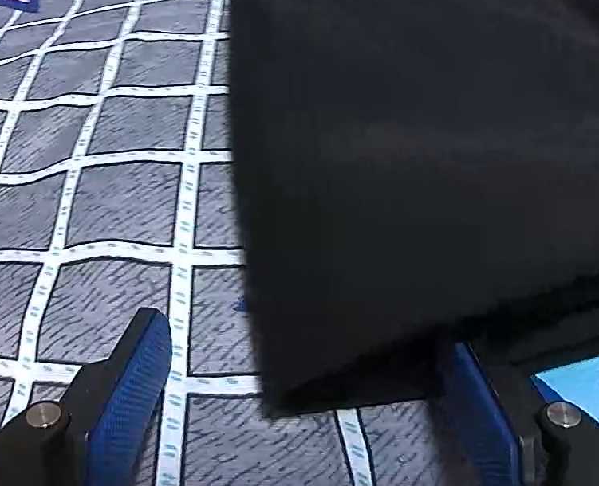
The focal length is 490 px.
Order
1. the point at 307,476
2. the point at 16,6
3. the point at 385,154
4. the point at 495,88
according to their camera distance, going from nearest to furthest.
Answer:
1. the point at 307,476
2. the point at 385,154
3. the point at 495,88
4. the point at 16,6

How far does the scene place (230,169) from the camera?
6.13 inches

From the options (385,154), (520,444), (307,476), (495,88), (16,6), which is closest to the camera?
(520,444)

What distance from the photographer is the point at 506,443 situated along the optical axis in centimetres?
7.1

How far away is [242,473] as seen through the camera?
0.103 meters

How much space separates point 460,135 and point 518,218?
3.3cm

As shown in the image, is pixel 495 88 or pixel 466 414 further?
pixel 495 88

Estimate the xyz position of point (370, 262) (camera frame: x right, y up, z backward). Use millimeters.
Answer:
(16, -5, -110)

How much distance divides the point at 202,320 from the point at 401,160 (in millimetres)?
66

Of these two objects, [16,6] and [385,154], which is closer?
[385,154]

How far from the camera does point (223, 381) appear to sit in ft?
0.382

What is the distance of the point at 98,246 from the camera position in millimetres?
139

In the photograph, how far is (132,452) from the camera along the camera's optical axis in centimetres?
8.7

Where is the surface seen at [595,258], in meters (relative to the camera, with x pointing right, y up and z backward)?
(0.074, -0.006, -0.108)

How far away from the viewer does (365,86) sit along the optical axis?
0.475 ft

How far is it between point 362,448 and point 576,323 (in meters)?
0.064

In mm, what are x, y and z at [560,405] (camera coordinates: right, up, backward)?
(46, -30, -76)

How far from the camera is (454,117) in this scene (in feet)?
0.456

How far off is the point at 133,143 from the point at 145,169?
0.015m

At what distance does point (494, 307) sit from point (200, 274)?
77 millimetres

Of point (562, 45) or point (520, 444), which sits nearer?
point (520, 444)

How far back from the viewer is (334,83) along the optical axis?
0.477 ft

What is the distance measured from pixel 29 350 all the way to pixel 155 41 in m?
0.146
